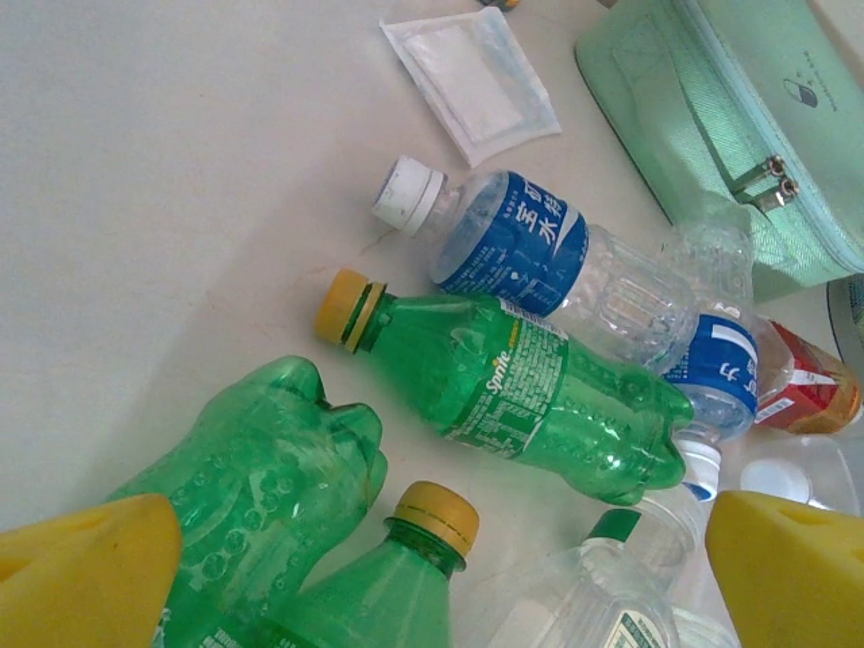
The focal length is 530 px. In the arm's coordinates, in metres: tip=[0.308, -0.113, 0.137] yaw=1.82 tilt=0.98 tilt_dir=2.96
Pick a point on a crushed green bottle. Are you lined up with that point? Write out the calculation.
Crushed green bottle: at (258, 473)
Going straight down, the gripper lands at: (311, 534)
Offset right in the picture ≈ -0.017 m
Offset up in the picture ≈ 0.016 m
Picture right, in the arm's axes = (cos(yaw), sin(yaw)) = (cos(1.82), sin(1.82)) = (-0.247, 0.969)
Picture up, in the arm's axes = (-sin(yaw), cos(yaw)) = (-0.969, -0.247)
Move = offset right * picture right + offset up * picture up = -0.017 * (-0.247, 0.969) + 0.016 * (-0.969, -0.247) = (-0.011, -0.020) m
New position = tip + move = (0.308, -0.113) + (-0.011, -0.020) = (0.297, -0.133) m
Distance to move = sqrt((-0.011)^2 + (-0.020)^2) = 0.023 m
Lined up (within 0.02 m)? 0.023 >= 0.02, so no
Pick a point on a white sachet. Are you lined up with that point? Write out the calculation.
White sachet: at (473, 81)
Going straight down, the gripper lands at: (311, 534)
Offset right in the picture ≈ 0.093 m
Offset up in the picture ≈ 0.260 m
Picture right, in the arm's axes = (cos(yaw), sin(yaw)) = (cos(1.82), sin(1.82)) = (-0.247, 0.969)
Picture up, in the arm's axes = (-sin(yaw), cos(yaw)) = (-0.969, -0.247)
Move = offset right * picture right + offset up * picture up = 0.093 * (-0.247, 0.969) + 0.260 * (-0.969, -0.247) = (-0.275, 0.026) m
New position = tip + move = (0.308, -0.113) + (-0.275, 0.026) = (0.033, -0.087) m
Distance to move = sqrt((-0.275)^2 + 0.026^2) = 0.276 m
Lined up (within 0.02 m)? 0.276 >= 0.02, so no
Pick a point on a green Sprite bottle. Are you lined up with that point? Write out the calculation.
Green Sprite bottle: at (540, 392)
Going straight down, the gripper lands at: (311, 534)
Offset right in the picture ≈ 0.082 m
Offset up in the picture ≈ 0.050 m
Picture right, in the arm's axes = (cos(yaw), sin(yaw)) = (cos(1.82), sin(1.82)) = (-0.247, 0.969)
Picture up, in the arm's axes = (-sin(yaw), cos(yaw)) = (-0.969, -0.247)
Move = offset right * picture right + offset up * picture up = 0.082 * (-0.247, 0.969) + 0.050 * (-0.969, -0.247) = (-0.069, 0.067) m
New position = tip + move = (0.308, -0.113) + (-0.069, 0.067) = (0.239, -0.046) m
Distance to move = sqrt((-0.069)^2 + 0.067^2) = 0.096 m
Lined up (within 0.02 m)? 0.096 >= 0.02, so no
